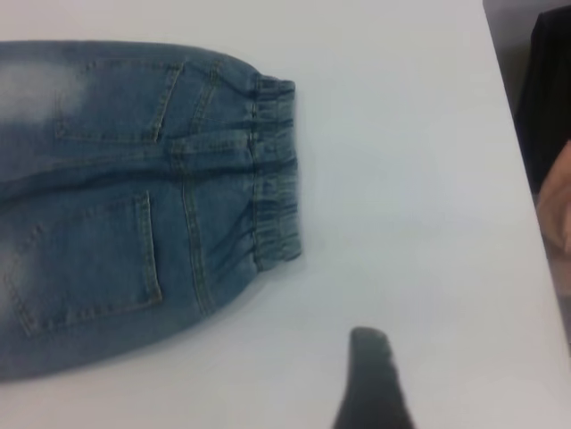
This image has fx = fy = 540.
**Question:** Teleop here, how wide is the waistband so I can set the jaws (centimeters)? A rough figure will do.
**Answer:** 4

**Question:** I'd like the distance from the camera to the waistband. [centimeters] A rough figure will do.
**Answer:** 50

